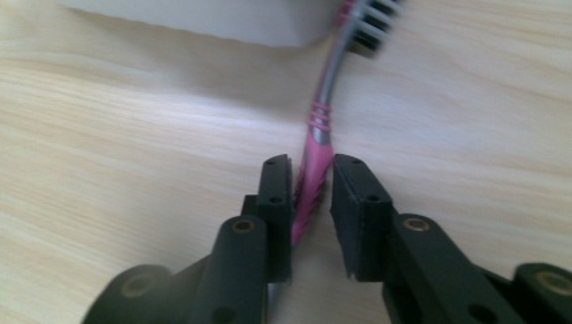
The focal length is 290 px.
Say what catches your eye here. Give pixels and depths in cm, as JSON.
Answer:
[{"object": "toothbrush", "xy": [316, 128], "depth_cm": 9.7}]

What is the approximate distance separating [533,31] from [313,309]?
131 millimetres

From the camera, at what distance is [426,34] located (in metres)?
0.111

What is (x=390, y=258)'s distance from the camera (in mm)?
73

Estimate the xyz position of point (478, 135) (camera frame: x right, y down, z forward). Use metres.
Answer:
(0.071, -0.010, 0.106)

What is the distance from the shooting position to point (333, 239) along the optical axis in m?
0.113

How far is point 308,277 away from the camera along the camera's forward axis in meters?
0.116

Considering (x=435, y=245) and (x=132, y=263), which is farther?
(x=132, y=263)

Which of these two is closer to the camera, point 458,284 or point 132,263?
point 458,284

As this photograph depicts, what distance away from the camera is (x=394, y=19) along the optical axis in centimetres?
11.3

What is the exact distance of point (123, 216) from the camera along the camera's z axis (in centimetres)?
13.1

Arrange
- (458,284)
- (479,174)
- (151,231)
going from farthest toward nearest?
(151,231) → (479,174) → (458,284)

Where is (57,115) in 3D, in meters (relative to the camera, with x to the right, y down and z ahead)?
(-0.110, -0.023, 0.140)

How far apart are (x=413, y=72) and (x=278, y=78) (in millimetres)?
52

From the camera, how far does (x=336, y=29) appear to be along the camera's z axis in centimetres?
11.6

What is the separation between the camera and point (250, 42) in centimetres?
12.3

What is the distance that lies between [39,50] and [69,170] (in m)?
0.062

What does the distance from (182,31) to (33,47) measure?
81 mm
